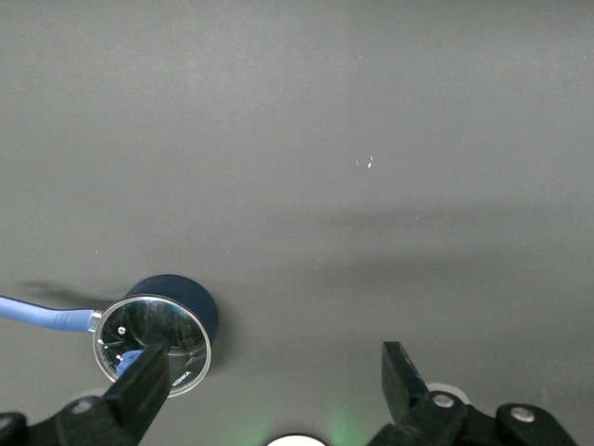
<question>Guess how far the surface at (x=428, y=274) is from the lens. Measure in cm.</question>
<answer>58.5 cm</answer>
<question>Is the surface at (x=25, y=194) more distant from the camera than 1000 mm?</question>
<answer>no</answer>
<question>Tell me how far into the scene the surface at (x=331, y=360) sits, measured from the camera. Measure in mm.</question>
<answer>630 mm</answer>
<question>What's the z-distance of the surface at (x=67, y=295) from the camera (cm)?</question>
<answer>59.9 cm</answer>
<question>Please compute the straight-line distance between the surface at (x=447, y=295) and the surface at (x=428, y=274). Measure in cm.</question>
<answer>5.1 cm</answer>
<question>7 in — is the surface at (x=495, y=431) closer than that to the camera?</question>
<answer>yes</answer>
